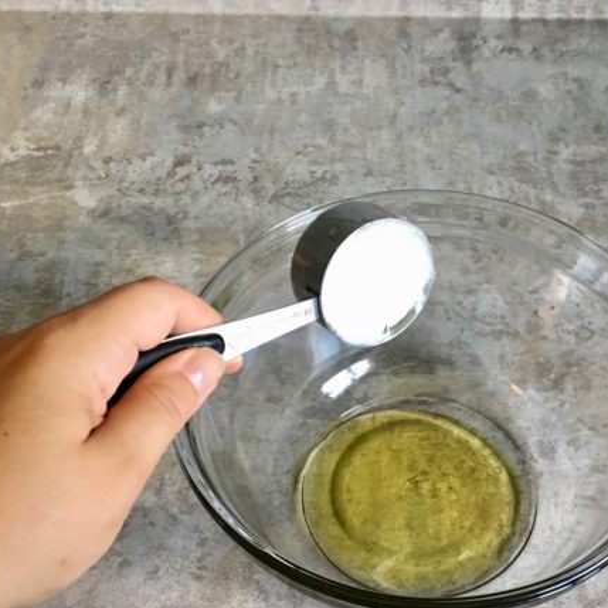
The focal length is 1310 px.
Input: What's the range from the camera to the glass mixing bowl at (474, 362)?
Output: 65.4 centimetres
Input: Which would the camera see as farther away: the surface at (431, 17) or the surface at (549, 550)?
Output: the surface at (431, 17)
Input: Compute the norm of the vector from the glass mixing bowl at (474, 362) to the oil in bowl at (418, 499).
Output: 8.5 centimetres
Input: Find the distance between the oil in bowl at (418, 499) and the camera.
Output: 60.7 centimetres
